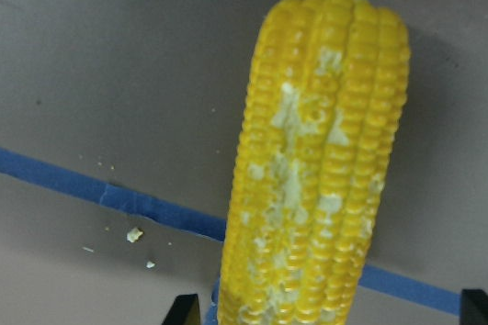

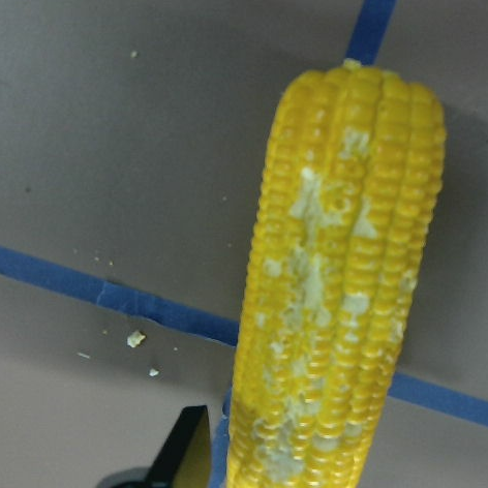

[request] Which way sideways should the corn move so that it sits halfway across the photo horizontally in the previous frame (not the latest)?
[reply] left
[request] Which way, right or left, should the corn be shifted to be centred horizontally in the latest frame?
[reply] left
